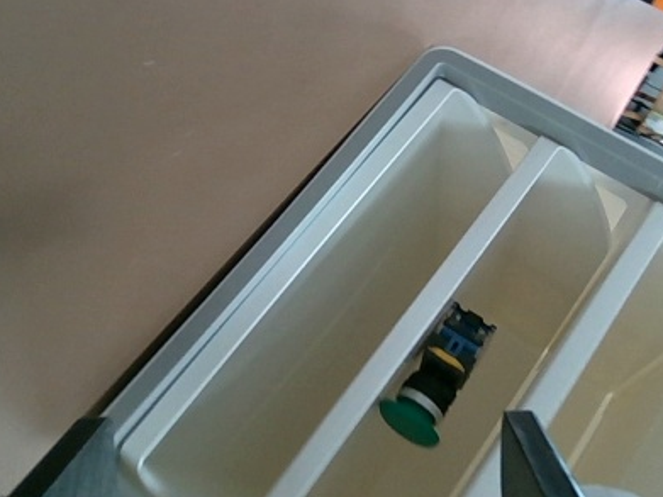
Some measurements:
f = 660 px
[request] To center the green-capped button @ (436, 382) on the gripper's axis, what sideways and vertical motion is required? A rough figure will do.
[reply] To center the green-capped button @ (436, 382) on the tool axis, the gripper moves 6 centimetres to the right and 6 centimetres down.
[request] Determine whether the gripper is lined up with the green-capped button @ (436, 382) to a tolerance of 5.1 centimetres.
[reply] no
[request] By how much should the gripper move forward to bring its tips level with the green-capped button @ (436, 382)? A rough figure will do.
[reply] The green-capped button @ (436, 382) lies ahead of the gripper tips, along the gripper axis, by 19 centimetres.
